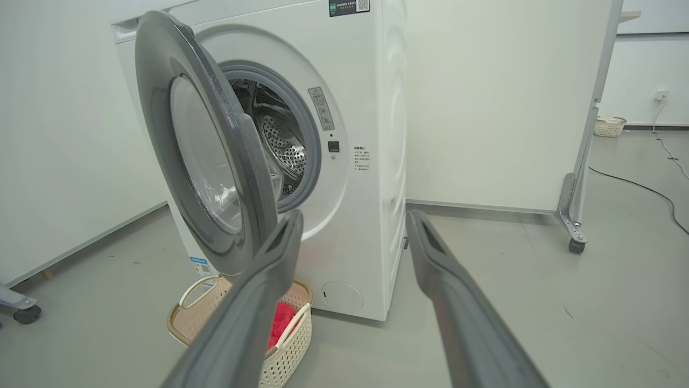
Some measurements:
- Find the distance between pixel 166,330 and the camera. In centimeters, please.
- The depth is 67.4 cm.
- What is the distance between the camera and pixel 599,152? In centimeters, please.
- Depth: 167.3 cm.
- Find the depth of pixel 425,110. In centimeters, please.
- Estimated at 92.2 cm.
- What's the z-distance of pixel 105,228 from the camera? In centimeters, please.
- About 97.2 cm from the camera.
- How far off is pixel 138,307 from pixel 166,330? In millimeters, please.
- Around 171 mm, point to point.
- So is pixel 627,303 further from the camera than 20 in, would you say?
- yes
